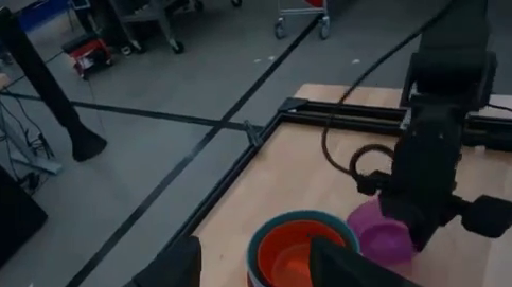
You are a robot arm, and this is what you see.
### Suppose you drive the end effector forward by 200 millimetres. Would you still come up short of the teal bowl at (x=320, y=216)?
yes

### sideways move needed to align with the teal bowl at (x=320, y=216)?
121 millimetres to the right

